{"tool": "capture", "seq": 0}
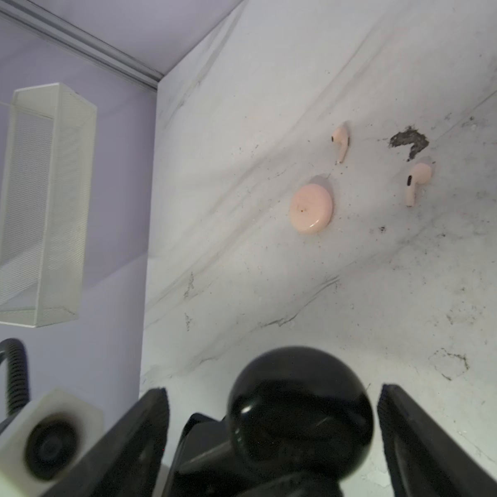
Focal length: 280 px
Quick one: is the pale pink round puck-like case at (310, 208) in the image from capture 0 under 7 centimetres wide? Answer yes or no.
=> Yes
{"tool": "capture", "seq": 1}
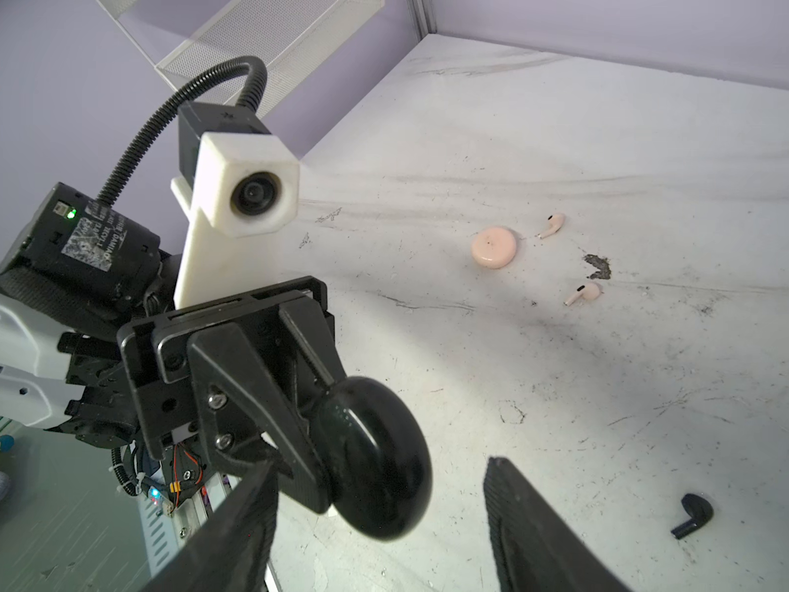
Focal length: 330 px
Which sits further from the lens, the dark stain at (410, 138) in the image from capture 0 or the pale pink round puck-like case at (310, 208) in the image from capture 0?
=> The pale pink round puck-like case
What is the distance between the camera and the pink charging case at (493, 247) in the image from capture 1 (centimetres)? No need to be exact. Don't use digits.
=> Thirty-eight centimetres
